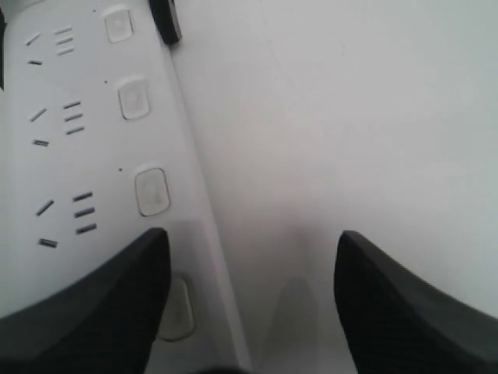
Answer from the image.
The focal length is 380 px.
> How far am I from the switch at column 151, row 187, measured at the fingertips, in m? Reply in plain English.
The separation between the fingertips and the switch at column 151, row 187 measures 0.051m.
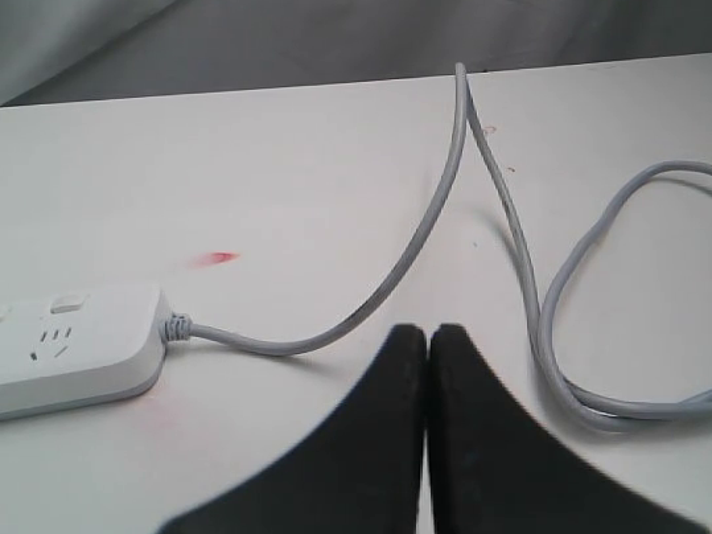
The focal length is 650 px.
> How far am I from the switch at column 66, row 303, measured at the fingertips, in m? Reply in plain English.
The separation between the fingertips and the switch at column 66, row 303 measures 0.320m.
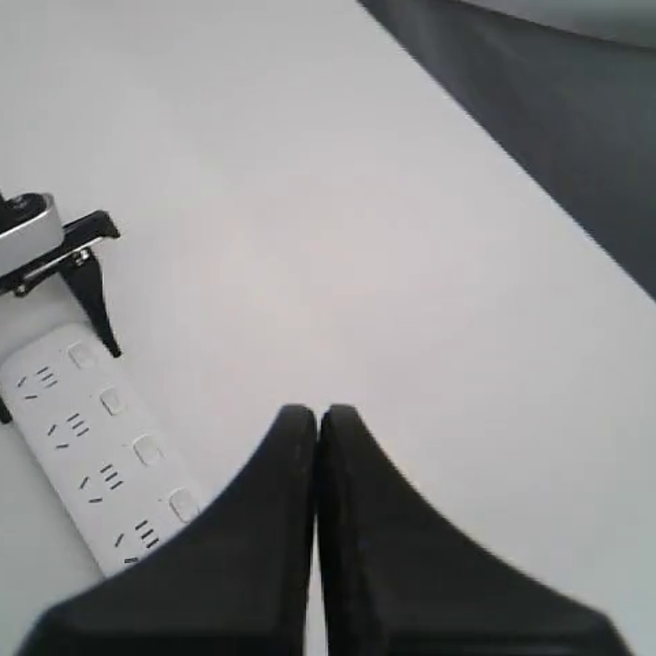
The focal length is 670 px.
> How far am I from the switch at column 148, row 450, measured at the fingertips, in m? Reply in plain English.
The separation between the fingertips and the switch at column 148, row 450 measures 0.319m.
